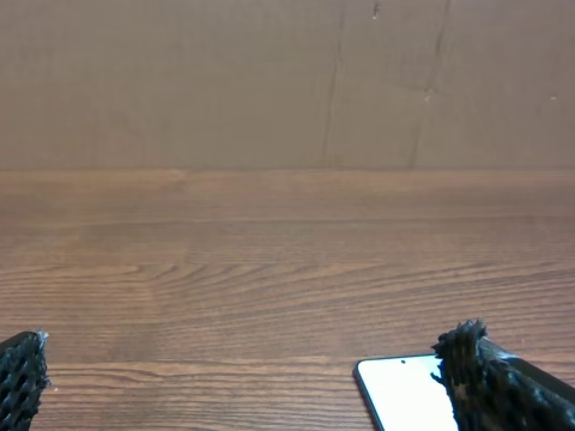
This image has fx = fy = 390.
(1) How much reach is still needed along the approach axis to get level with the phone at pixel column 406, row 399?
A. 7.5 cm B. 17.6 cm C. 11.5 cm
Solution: C
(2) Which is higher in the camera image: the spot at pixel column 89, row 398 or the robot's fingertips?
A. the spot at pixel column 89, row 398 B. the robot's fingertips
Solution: B
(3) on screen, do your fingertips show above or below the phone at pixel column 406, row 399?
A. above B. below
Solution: A
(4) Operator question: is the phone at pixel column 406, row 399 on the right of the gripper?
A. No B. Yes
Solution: B
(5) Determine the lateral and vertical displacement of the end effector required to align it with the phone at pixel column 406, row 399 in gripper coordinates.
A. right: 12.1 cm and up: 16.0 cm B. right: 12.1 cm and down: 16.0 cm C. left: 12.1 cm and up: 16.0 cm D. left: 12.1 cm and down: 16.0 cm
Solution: B
